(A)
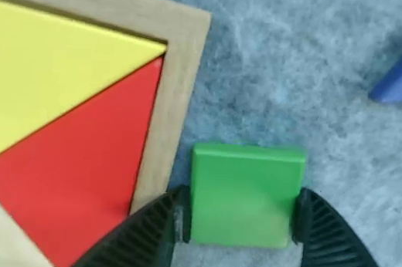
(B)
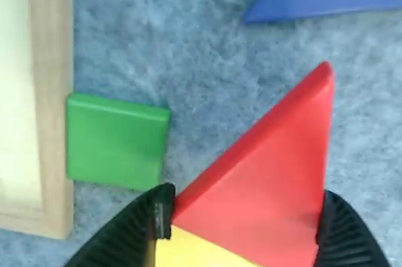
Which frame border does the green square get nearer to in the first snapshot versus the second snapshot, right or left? Right
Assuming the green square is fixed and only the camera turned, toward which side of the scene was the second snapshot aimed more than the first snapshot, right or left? Right
